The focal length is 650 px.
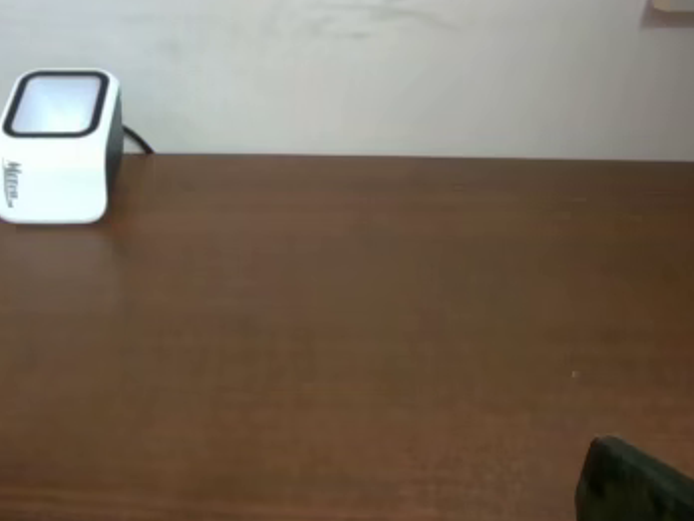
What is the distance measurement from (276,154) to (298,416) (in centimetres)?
34.1

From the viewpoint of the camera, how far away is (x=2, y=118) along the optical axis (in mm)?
472

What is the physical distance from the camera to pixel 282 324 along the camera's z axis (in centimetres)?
39.9

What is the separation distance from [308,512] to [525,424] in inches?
4.90

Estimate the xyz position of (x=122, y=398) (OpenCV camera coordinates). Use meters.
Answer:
(-0.118, 0.073, 0.333)

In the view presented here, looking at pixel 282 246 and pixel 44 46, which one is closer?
pixel 282 246

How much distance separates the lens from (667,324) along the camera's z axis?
1.414 ft

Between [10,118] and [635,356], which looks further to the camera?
[10,118]

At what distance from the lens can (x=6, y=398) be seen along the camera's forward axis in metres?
0.32

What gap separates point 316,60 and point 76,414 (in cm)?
37.8

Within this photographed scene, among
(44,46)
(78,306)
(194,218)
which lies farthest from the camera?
(44,46)

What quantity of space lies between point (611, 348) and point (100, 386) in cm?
29.5

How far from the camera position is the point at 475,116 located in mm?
619

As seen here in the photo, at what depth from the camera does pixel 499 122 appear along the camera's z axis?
62.5cm

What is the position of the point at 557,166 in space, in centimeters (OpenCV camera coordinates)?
(19.7, -9.0, 63.9)

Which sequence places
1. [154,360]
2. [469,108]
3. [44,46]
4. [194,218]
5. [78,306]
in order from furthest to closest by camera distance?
[469,108] > [44,46] > [194,218] > [78,306] > [154,360]

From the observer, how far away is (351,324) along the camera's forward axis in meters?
0.41

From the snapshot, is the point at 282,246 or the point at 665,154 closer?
the point at 282,246

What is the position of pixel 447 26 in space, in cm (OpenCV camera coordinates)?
(8.6, -20.4, 56.9)

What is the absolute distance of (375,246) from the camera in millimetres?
486

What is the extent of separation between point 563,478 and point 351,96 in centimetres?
38.6

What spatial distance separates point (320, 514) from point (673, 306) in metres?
0.29

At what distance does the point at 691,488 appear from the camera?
0.08 meters
